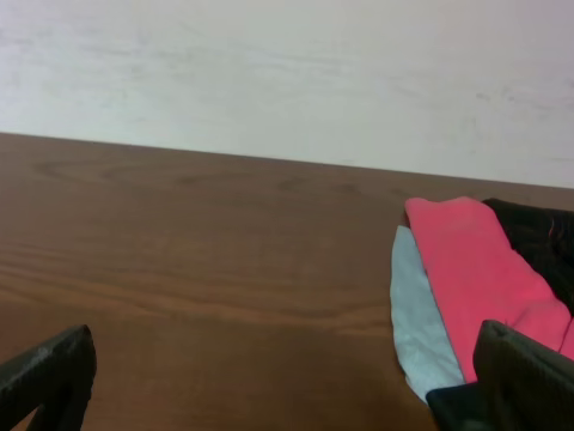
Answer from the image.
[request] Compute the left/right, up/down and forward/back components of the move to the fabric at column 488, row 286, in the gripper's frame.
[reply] 19.3 cm to the right, 14.2 cm down and 23.2 cm forward
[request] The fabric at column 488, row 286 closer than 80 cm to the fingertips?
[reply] Yes
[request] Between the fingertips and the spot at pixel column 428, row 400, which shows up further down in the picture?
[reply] The spot at pixel column 428, row 400
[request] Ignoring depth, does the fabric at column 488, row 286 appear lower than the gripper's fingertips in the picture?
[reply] No
